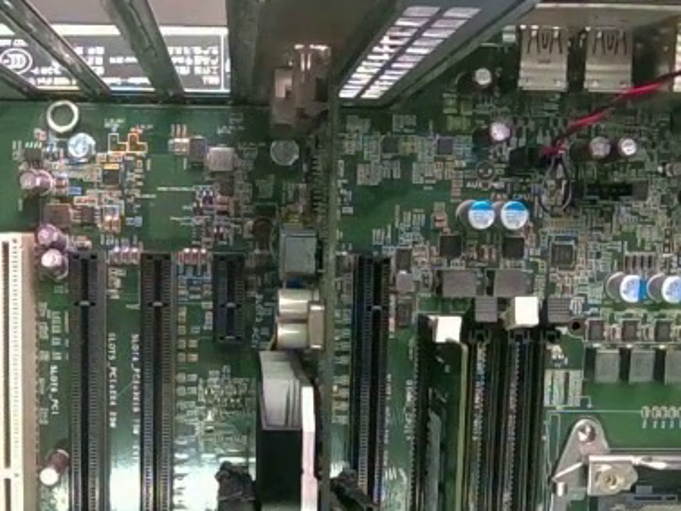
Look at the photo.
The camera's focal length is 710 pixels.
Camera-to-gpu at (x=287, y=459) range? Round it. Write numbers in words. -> fourteen centimetres
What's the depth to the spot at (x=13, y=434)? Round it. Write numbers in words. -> nineteen centimetres
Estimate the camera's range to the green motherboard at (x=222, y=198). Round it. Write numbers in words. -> twenty centimetres
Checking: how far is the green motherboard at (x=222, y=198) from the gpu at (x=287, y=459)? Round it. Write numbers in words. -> nine centimetres
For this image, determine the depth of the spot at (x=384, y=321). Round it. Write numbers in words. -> twenty-one centimetres
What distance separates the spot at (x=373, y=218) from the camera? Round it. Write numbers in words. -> twenty-one centimetres
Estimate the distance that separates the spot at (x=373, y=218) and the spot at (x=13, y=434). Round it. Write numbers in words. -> twelve centimetres
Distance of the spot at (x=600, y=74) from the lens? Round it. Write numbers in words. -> twenty centimetres
